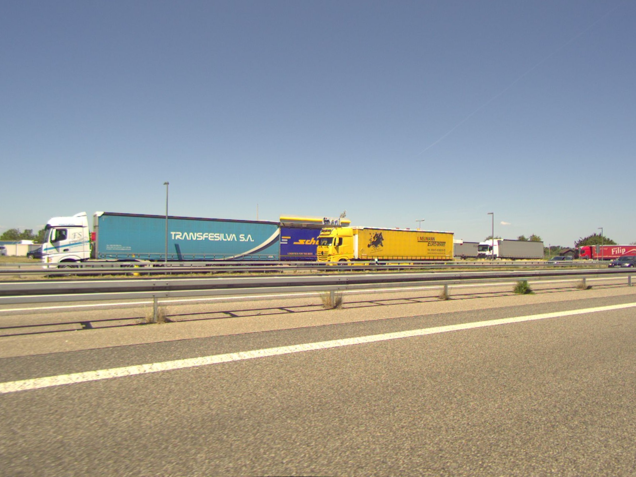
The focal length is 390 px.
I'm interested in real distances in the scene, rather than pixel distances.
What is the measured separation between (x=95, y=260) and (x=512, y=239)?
71779 millimetres

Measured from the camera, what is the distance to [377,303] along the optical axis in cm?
967

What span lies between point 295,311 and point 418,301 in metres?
3.52

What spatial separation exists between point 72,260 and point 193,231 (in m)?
8.47

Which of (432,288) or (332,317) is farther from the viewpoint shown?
(432,288)

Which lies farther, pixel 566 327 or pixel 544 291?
pixel 544 291

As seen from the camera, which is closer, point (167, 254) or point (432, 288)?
point (432, 288)

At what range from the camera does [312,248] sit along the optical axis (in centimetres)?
4005

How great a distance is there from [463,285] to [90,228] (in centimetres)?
2446

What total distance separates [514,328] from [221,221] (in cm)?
2517

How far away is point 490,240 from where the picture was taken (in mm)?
71848

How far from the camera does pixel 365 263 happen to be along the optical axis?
1312 inches

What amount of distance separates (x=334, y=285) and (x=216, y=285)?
2.74 m

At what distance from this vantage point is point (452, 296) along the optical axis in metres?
11.4

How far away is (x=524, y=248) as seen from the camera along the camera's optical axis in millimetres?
76739

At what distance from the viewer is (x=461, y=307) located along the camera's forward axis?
30.4ft

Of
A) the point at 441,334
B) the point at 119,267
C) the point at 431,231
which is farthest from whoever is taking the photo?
the point at 431,231

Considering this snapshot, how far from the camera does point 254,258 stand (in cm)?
2803

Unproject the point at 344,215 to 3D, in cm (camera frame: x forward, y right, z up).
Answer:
(5307, 344, 294)

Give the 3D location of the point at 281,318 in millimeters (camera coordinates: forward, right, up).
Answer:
(7209, -681, -1419)

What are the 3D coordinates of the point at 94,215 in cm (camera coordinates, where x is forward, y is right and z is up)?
(2493, -1463, 146)

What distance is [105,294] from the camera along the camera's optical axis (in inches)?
249

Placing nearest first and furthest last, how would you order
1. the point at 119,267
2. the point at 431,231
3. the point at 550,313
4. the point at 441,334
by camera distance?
the point at 441,334 < the point at 550,313 < the point at 119,267 < the point at 431,231
